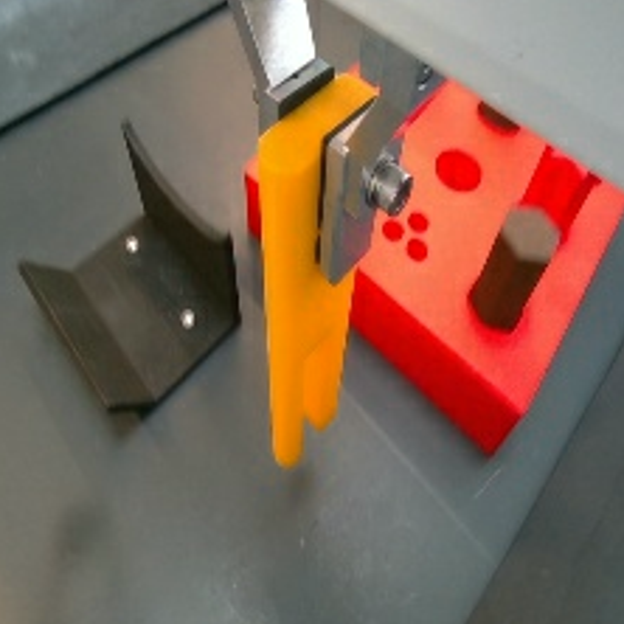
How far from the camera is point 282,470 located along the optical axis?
0.936ft

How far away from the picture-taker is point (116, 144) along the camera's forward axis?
417 mm

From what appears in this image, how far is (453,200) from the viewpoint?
33.2cm

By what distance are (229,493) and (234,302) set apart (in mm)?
99

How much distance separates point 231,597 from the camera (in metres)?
0.250

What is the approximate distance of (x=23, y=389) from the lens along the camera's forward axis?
30.0cm

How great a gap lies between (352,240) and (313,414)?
0.106 m

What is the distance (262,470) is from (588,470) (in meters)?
0.201

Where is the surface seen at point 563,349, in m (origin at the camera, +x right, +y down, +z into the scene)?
(0.189, 0.022, 0.339)

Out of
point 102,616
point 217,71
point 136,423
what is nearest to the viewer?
point 102,616

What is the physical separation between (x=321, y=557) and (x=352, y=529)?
0.077 feet

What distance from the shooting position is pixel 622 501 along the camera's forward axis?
0.248 m

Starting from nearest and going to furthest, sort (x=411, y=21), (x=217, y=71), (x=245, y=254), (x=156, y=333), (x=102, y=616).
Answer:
(x=411, y=21) < (x=102, y=616) < (x=156, y=333) < (x=245, y=254) < (x=217, y=71)

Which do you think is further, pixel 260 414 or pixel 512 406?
pixel 260 414

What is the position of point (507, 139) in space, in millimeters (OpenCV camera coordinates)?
(159, -106, 366)

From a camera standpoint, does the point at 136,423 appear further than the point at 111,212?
No

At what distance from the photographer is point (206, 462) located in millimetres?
285

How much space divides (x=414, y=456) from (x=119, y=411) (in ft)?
0.629

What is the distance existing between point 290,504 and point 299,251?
0.173 metres

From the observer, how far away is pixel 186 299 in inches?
13.11

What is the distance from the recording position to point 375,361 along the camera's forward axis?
0.325 metres

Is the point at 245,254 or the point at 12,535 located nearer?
the point at 12,535

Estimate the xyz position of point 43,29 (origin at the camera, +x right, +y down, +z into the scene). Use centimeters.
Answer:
(-27.0, -21.3, 42.8)
